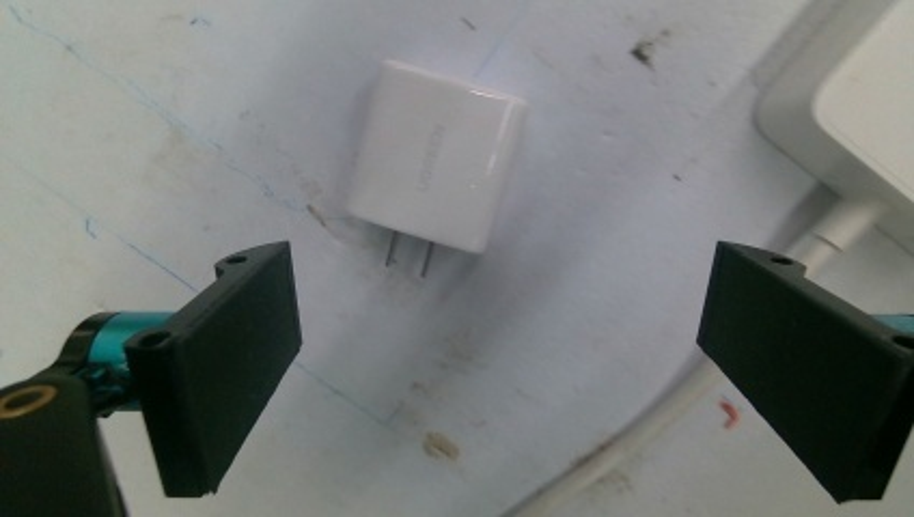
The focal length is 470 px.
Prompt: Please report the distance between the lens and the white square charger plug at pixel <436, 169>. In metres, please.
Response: It's roughly 0.140 metres from the lens.

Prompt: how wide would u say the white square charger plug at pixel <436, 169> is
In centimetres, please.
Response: 4.5 centimetres or so.

